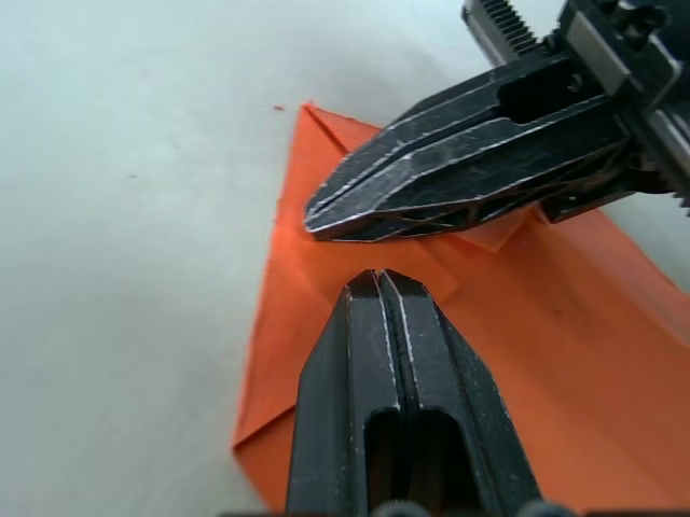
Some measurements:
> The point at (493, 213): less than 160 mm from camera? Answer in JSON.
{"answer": true}
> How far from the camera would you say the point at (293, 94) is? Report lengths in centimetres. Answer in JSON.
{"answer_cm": 14.2}
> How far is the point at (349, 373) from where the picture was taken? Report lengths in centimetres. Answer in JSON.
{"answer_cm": 6.3}
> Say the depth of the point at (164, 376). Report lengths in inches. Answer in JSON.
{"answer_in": 3.3}
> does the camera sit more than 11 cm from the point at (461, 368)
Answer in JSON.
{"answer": false}
